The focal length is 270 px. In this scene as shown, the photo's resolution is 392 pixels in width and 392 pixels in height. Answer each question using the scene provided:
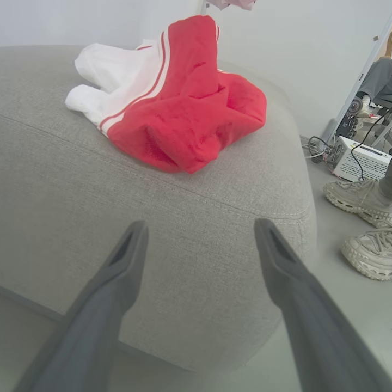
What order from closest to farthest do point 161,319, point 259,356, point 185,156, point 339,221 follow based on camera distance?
1. point 185,156
2. point 161,319
3. point 259,356
4. point 339,221

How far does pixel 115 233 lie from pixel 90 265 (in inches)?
2.11

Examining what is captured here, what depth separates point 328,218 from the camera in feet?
3.135

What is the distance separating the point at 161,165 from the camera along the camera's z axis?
24.4 cm

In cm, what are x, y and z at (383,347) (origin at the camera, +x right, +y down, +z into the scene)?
(40.5, 32.7, 53.0)

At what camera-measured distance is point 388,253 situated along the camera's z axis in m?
0.709

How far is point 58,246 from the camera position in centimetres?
27.4

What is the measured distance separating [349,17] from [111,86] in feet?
4.543

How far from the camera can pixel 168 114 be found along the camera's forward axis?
0.765ft

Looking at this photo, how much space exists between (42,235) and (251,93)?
29.0 centimetres

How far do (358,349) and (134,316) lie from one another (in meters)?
0.275

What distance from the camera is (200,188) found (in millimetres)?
252

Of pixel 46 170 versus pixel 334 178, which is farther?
pixel 334 178

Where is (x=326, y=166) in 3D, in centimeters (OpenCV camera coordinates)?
(70.2, -15.8, 139.9)

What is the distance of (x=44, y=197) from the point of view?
0.259m

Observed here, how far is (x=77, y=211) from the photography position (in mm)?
255

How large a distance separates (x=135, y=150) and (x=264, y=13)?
137.6cm

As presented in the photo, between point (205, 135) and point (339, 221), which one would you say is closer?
point (205, 135)

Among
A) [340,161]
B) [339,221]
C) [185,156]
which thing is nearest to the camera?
[185,156]

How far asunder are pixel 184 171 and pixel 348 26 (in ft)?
4.655

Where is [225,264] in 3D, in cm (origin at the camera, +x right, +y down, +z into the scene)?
(2.8, 6.4, 24.7)

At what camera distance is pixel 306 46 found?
1.300m

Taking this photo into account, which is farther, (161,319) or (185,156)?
(161,319)
